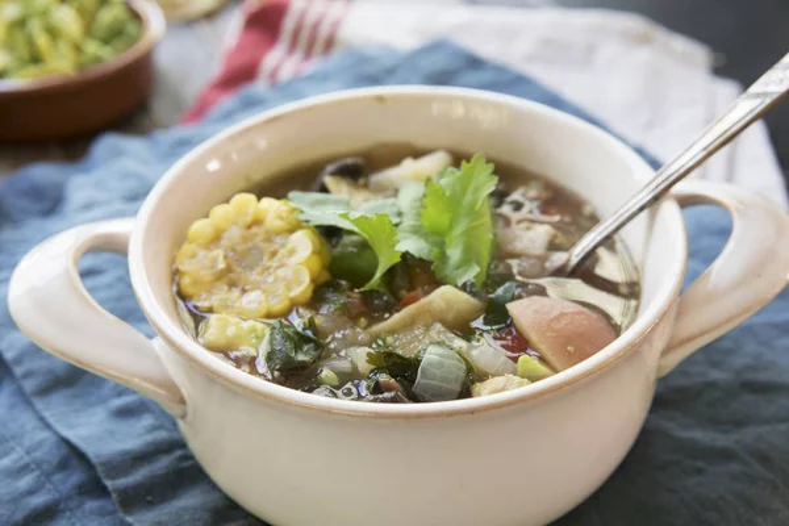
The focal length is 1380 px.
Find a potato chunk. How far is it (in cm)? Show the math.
Position in the image: (560, 329)
Edge pixels: (506, 308), (606, 345)
Size in the image = √((606 - 506)² + (345 - 308)²) = 107 px
True size ≈ 2.8 cm
Depth = focal length × true size / size in the image = 1380 × 2.8 / 107 = 36.1 cm
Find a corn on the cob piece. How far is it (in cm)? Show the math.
Position in the image: (251, 259)
Edge pixels: (175, 266), (329, 253)
Size in the image = √((329 - 175)² + (266 - 253)²) = 155 px
True size ≈ 4.3 cm
Depth = focal length × true size / size in the image = 1380 × 4.3 / 155 = 38.3 cm
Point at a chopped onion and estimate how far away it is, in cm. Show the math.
Position in the image: (439, 375)
Edge pixels: (430, 401), (449, 349)
Size in the image = √((449 - 430)² + (401 - 349)²) = 55 px
True size ≈ 1.4 cm
Depth = focal length × true size / size in the image = 1380 × 1.4 / 55 = 35.1 cm
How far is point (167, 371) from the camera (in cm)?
34.9
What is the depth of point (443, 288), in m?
0.37
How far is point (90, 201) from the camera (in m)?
0.47
